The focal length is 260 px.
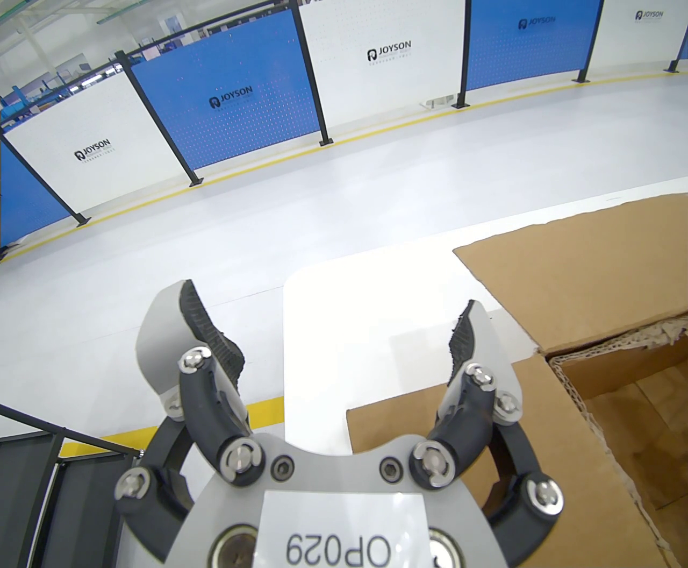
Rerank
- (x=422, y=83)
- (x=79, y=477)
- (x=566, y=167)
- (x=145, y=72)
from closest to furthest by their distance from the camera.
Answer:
1. (x=79, y=477)
2. (x=566, y=167)
3. (x=145, y=72)
4. (x=422, y=83)

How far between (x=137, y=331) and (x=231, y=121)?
194.7 cm

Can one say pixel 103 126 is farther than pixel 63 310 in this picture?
Yes

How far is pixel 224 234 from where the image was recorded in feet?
5.956

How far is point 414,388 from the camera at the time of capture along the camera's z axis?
302 mm

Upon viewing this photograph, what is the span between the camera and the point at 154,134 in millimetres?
2204

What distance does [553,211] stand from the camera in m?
0.450

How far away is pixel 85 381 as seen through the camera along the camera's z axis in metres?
1.266

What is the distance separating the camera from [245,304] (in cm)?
136.3

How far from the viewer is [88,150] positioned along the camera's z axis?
2169 millimetres

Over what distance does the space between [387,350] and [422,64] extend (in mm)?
2913

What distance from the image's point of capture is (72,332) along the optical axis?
1.514 m

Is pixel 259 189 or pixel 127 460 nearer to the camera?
pixel 127 460

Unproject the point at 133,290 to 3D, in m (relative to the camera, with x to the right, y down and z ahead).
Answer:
(-1.311, 0.007, 1.633)

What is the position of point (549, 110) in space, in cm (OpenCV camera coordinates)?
(194.1, -161.5, 215.3)

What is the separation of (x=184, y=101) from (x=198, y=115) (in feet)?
0.470

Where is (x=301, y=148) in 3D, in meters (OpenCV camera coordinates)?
(-0.317, -1.400, 2.523)

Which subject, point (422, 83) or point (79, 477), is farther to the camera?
point (422, 83)

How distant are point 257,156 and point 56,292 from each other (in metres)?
2.024

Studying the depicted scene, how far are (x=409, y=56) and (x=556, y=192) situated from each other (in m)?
1.770

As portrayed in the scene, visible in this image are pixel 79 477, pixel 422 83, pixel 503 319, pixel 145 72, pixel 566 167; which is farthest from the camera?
pixel 422 83

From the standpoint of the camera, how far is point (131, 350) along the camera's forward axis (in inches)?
52.57

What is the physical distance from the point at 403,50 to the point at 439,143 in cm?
92.2
